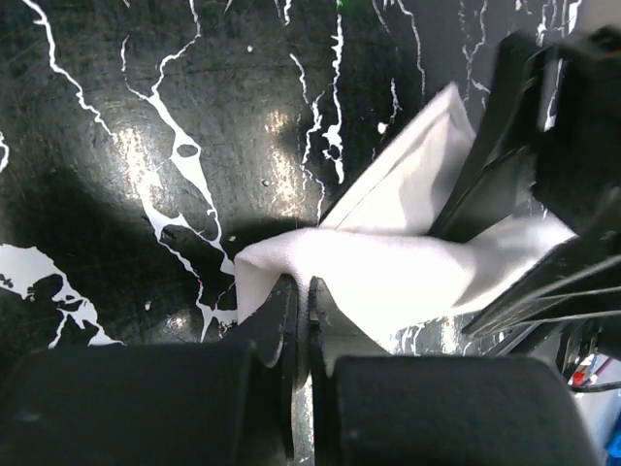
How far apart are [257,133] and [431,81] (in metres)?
0.108

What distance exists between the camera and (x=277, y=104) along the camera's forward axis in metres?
0.148

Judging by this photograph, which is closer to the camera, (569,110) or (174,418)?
(174,418)

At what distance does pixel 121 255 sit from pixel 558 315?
19.5 centimetres

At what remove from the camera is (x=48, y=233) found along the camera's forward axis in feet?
0.368

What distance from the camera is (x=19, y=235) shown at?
0.108 meters

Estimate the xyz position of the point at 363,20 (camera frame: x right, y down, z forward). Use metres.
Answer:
(0.022, -0.094, 0.164)

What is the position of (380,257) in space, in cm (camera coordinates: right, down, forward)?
(3.1, 1.0, 17.1)

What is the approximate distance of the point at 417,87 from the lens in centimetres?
19.4

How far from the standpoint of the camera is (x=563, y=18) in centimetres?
26.7

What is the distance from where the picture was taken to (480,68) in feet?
0.729

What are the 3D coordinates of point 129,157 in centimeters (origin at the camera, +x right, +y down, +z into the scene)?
(-5.9, -2.5, 12.1)

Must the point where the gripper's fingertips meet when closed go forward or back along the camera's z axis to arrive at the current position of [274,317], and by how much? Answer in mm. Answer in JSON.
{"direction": "back", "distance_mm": 50}

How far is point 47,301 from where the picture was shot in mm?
116

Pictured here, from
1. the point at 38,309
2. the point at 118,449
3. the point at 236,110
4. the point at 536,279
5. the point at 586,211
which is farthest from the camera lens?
the point at 586,211

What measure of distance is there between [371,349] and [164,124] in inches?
3.85

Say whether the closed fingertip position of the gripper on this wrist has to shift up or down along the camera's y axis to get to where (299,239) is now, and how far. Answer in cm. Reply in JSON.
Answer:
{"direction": "up", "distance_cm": 1.8}

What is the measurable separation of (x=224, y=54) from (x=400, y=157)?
0.327 feet

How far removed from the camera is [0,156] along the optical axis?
0.102 meters

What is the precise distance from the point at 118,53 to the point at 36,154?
0.125ft

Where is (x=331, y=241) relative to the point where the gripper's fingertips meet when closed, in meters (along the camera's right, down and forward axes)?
(0.010, -0.017, 0.012)

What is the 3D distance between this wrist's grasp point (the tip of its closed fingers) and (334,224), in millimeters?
39

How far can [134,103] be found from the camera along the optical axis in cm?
11.8

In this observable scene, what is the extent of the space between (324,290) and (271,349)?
0.168 ft

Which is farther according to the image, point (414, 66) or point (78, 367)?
point (414, 66)

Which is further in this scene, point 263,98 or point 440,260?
point 440,260

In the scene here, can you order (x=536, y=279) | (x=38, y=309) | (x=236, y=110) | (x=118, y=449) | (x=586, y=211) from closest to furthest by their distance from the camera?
1. (x=118, y=449)
2. (x=38, y=309)
3. (x=236, y=110)
4. (x=536, y=279)
5. (x=586, y=211)
